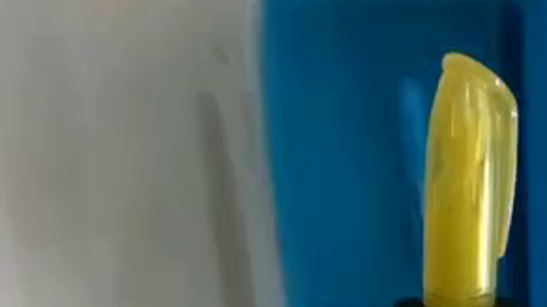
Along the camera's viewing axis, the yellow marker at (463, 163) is 8.5 cm out.
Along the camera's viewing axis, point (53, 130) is 24.5 cm out.
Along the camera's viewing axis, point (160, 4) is 24.9 cm out.
